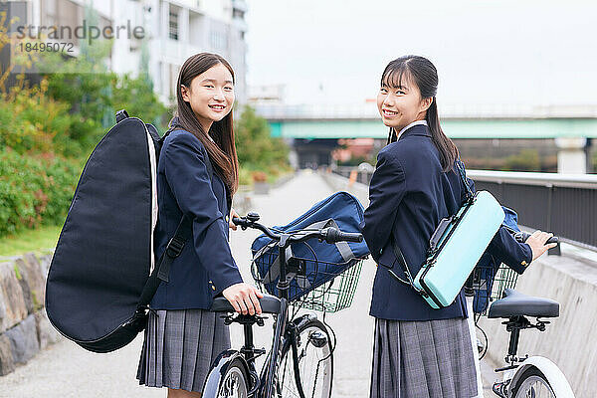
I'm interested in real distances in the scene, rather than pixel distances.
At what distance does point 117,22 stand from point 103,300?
29.1 meters

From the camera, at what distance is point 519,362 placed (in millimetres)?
3332

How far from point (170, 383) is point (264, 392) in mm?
452

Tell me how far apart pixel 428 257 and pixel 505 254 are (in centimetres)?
52

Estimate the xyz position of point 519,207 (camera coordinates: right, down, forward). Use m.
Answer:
(2.25, 0.09, 7.66)

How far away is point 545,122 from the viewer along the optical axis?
59.4 meters

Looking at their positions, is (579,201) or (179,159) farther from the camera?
(579,201)

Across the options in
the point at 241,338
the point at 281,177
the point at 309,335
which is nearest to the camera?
the point at 309,335

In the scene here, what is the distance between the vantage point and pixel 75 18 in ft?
85.7

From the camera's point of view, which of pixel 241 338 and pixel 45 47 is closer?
pixel 241 338

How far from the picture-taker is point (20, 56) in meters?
16.2

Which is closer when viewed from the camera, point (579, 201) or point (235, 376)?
point (235, 376)

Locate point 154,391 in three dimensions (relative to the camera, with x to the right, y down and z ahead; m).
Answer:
(-1.08, 1.45, 5.70)

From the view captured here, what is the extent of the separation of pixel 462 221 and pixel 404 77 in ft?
2.06

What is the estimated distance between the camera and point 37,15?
21.8m

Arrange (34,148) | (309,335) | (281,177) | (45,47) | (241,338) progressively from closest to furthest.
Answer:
1. (309,335)
2. (241,338)
3. (34,148)
4. (45,47)
5. (281,177)

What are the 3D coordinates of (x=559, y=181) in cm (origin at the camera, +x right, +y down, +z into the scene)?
(214, -14, 620)

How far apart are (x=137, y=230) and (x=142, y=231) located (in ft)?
0.07

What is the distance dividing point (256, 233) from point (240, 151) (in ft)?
87.9

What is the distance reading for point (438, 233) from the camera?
296 cm

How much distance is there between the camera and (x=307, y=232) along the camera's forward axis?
3375 mm

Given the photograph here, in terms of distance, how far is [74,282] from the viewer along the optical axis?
9.79 feet

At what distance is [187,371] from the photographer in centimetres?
312
